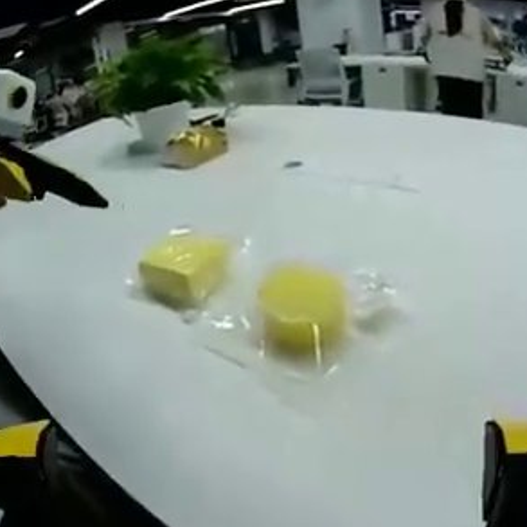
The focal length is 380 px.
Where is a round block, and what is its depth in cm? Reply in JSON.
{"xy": [303, 312], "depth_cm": 31.6}
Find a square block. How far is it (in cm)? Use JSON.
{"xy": [182, 268], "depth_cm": 38.9}
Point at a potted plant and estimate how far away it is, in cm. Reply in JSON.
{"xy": [162, 71], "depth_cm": 83.9}
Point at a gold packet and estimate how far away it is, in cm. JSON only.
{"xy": [196, 146], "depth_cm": 80.5}
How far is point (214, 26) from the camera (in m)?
4.976
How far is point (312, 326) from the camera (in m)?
0.311
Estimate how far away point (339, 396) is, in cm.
28.0
